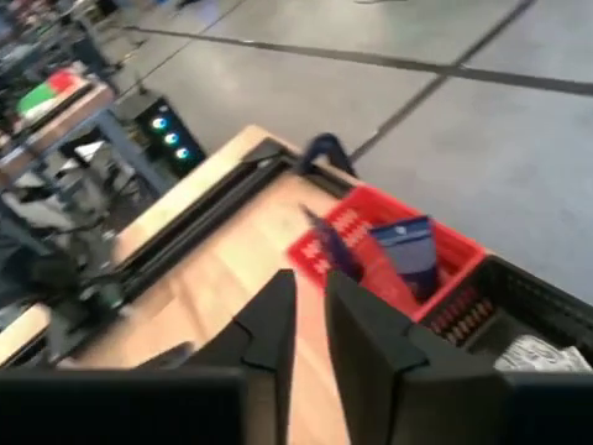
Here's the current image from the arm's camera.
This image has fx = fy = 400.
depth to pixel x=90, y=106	151.9 centimeters
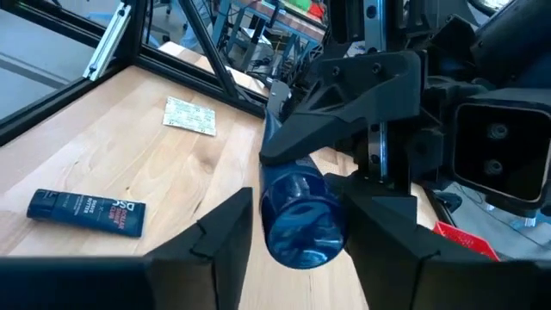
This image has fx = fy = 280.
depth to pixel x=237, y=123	55.4 centimeters
